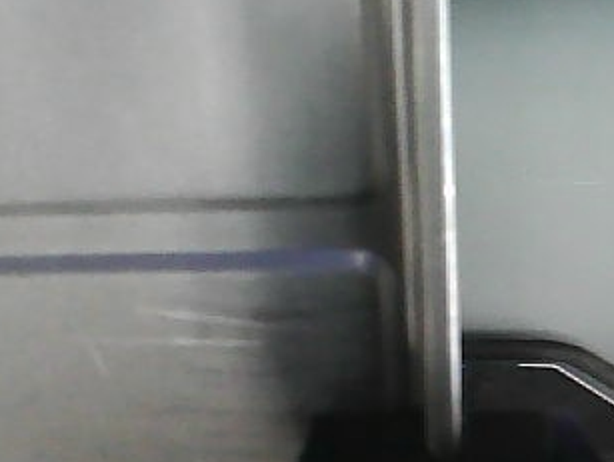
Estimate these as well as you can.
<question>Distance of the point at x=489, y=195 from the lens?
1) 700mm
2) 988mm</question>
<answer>2) 988mm</answer>
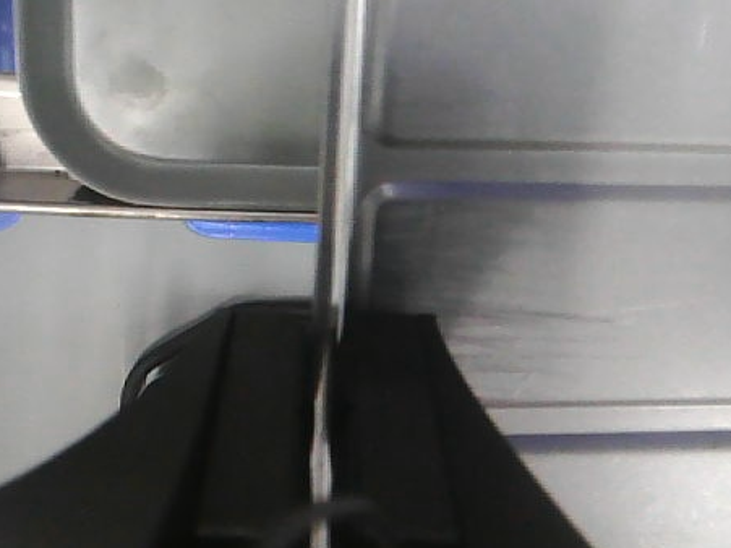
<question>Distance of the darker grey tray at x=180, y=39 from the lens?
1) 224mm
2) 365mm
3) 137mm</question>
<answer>1) 224mm</answer>
